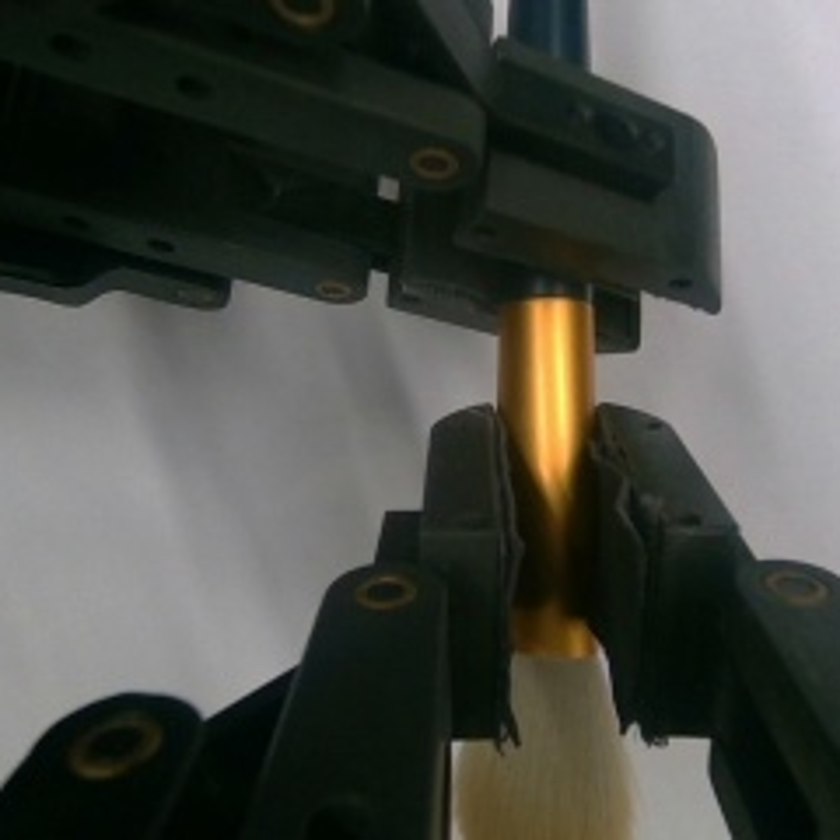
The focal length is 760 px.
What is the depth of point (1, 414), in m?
0.154
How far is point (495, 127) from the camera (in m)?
0.081
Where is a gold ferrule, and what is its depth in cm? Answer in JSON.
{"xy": [547, 379], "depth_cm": 8.8}
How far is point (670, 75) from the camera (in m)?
0.162
